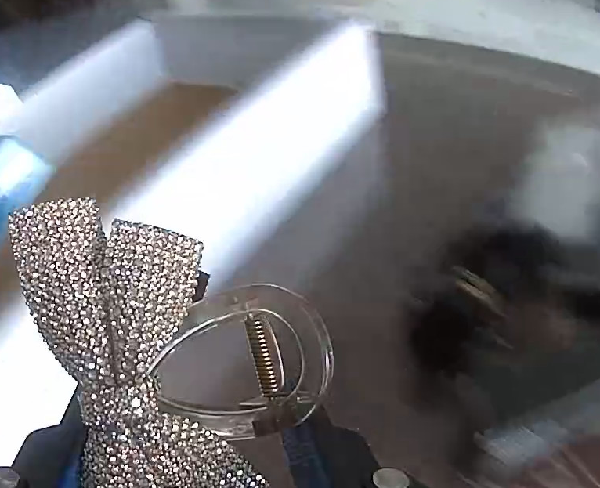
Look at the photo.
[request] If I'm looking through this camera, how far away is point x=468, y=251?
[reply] ~0.321 m
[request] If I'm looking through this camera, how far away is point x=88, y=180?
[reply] ~0.469 m
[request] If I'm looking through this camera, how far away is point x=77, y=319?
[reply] ~0.095 m
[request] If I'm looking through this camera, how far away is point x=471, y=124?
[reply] ~0.444 m
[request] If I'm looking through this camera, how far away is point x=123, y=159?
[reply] ~0.483 m
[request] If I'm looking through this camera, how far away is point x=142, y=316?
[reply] ~0.100 m
